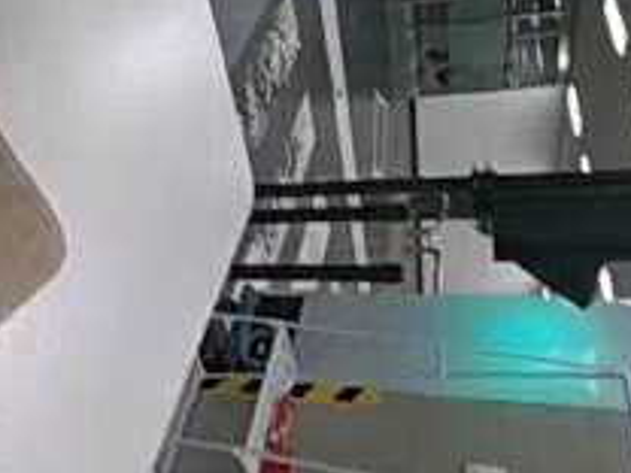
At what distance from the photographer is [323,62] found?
5380 mm

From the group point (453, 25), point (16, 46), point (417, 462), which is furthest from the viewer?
point (453, 25)

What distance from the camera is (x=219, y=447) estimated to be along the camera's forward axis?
6.473 feet

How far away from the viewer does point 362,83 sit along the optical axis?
7.271 m

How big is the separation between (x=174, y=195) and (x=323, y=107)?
188.98 inches

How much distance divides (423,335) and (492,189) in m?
0.834

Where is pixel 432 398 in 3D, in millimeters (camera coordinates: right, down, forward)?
(421, 604, 2506)

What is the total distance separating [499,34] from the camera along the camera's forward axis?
28.642 feet

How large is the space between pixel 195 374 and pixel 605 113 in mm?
6107

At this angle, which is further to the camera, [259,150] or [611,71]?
[611,71]

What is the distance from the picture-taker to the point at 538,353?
2674 mm

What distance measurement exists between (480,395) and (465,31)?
7139 millimetres

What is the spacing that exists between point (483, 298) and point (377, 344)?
0.510 meters

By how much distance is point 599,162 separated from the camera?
725.4 centimetres

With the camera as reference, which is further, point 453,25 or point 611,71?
point 453,25

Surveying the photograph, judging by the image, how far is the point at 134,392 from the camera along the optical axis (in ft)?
1.980

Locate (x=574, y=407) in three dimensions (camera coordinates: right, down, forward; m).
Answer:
(0.881, 0.597, 2.412)

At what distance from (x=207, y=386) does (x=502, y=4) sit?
728.2 cm

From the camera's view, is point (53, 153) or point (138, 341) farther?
point (138, 341)

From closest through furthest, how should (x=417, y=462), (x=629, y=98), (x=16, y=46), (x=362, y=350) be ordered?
(x=16, y=46)
(x=417, y=462)
(x=362, y=350)
(x=629, y=98)

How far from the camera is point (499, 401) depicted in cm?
246.8

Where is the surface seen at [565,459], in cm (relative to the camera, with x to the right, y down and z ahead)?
(80.6, 73.4, 226.7)

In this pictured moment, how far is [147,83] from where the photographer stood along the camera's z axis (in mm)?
636
